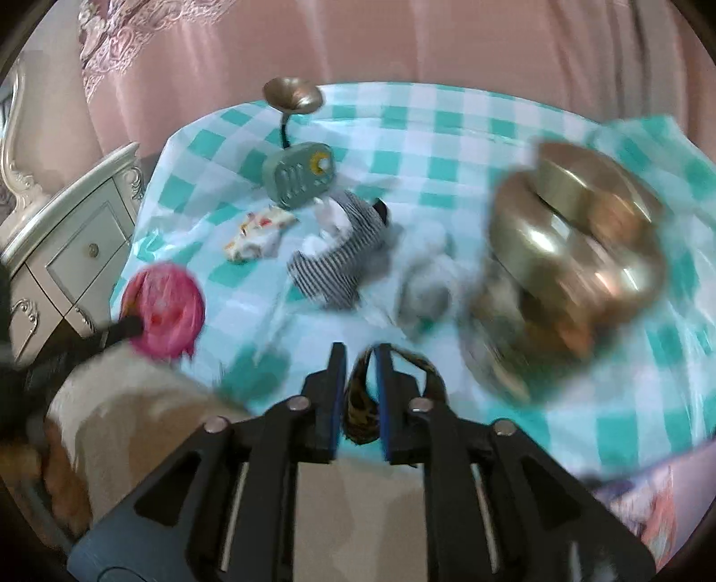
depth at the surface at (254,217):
36.5 centimetres
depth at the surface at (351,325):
25.0 centimetres
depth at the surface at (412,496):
13.6 centimetres
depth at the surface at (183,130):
37.1 centimetres
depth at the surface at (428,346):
22.6 centimetres
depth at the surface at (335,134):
52.8 centimetres
